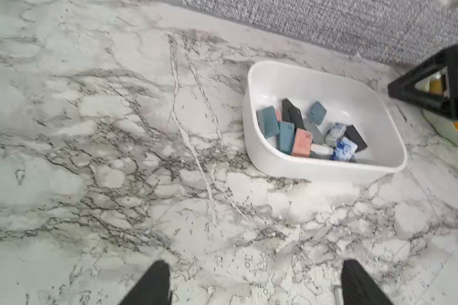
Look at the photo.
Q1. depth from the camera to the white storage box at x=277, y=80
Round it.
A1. 18in

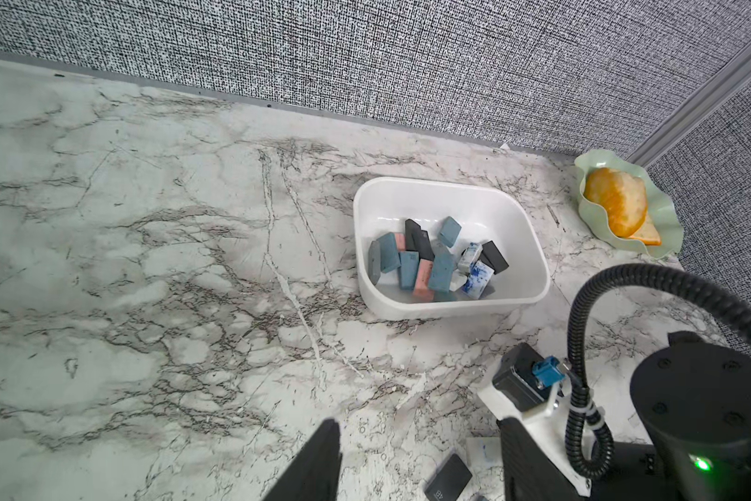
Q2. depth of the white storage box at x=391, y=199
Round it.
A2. 16in

